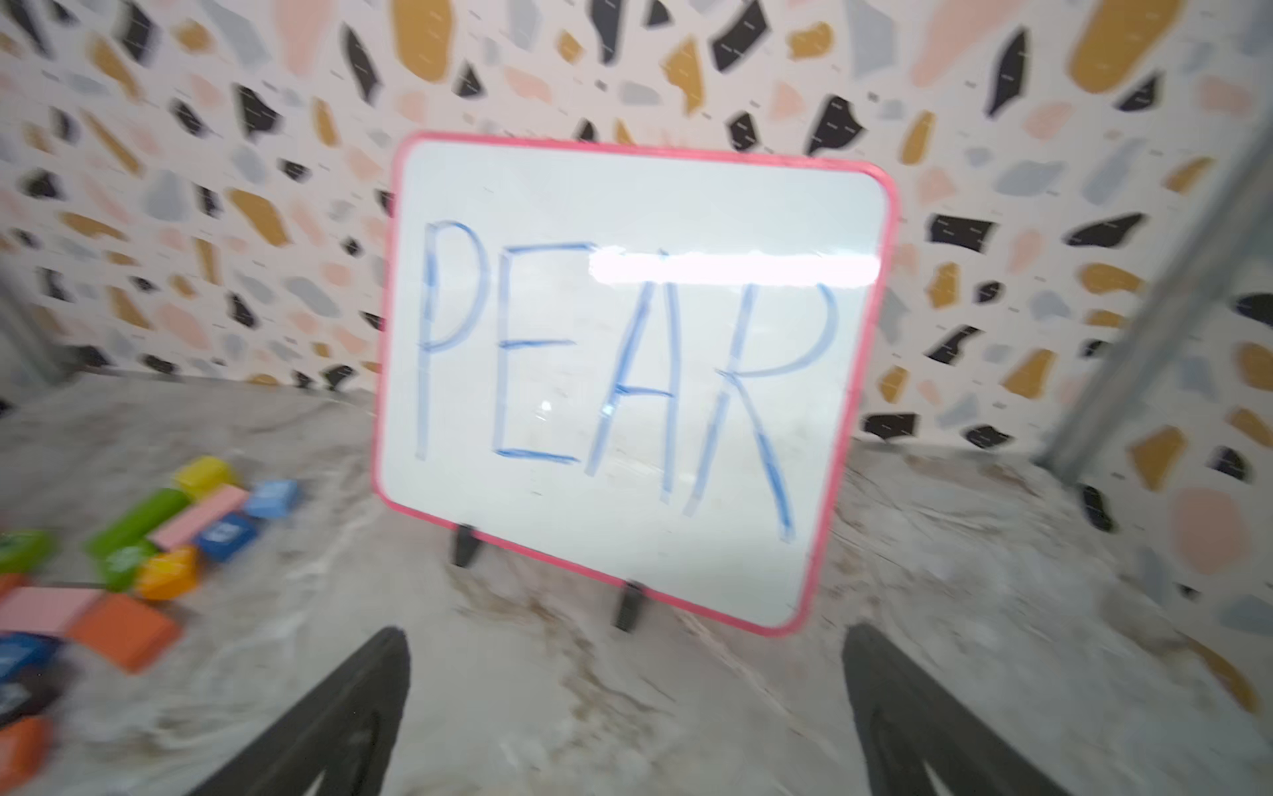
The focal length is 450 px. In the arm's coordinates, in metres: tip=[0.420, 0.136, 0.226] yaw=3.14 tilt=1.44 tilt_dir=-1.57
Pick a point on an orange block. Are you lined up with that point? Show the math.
Orange block: at (126, 631)
Spot straight below the gripper: below the image
Gap right in the image ≈ -0.338 m
Gap up in the image ≈ 0.113 m
Image right, in the arm's axes = (cos(yaw), sin(yaw)) = (cos(3.14), sin(3.14)) = (-1.000, 0.002)
Image up, in the arm's axes = (-sin(yaw), cos(yaw)) = (-0.002, -1.000)
Move = gap right × image right + gap up × image up = -0.338 × (-1.000, 0.002) + 0.113 × (-0.002, -1.000) = (0.338, -0.114) m
New position = tip + move = (0.420, 0.136) + (0.338, -0.114) = (0.758, 0.022) m
Length of the move = √(0.338² + (-0.114)²) = 0.357 m
Lined up (within 0.02 m)? 0.357 ≥ 0.02, so no
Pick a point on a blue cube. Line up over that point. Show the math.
Blue cube: at (232, 532)
Spot straight below the gripper: below the image
Gap right in the image ≈ -0.320 m
Gap up in the image ≈ 0.188 m
Image right, in the arm's axes = (cos(yaw), sin(yaw)) = (cos(3.14), sin(3.14)) = (-1.000, 0.002)
Image up, in the arm's axes = (-sin(yaw), cos(yaw)) = (-0.002, -1.000)
Move = gap right × image right + gap up × image up = -0.320 × (-1.000, 0.002) + 0.188 × (-0.002, -1.000) = (0.320, -0.189) m
New position = tip + move = (0.420, 0.136) + (0.320, -0.189) = (0.740, -0.053) m
Length of the move = √(0.320² + (-0.189)²) = 0.372 m
Lined up already (within 0.02 m)? 0.372 ≥ 0.02, so no
